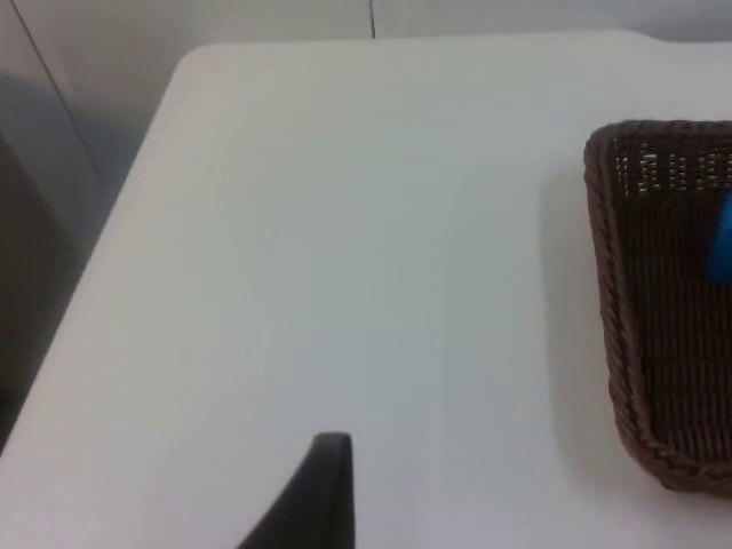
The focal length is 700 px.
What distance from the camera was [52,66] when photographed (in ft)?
2.76

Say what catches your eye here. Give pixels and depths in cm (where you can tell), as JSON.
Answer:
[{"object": "basket", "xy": [601, 263], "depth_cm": 45.8}, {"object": "large blue block", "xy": [721, 235]}]

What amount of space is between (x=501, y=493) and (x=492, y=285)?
0.17 metres

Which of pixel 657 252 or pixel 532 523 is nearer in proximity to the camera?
pixel 532 523

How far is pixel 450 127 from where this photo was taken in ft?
2.17

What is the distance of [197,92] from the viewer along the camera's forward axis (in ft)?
2.42

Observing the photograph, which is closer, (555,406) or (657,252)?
(555,406)

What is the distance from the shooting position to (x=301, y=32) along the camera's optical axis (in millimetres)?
778

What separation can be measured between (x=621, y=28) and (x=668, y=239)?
1.023 ft

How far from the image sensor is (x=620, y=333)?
41.8 centimetres

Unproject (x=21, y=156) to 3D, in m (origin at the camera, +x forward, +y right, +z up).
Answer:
(0.956, -0.471, 0.177)

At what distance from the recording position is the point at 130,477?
45.2 cm

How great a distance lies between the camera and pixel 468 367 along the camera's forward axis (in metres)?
0.49

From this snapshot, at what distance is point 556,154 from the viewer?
623mm

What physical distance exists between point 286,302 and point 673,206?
0.31 meters

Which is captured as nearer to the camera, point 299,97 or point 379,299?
point 379,299

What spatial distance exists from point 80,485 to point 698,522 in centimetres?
37.6

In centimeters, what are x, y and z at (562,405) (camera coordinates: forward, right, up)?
(46.2, 12.6, -7.8)
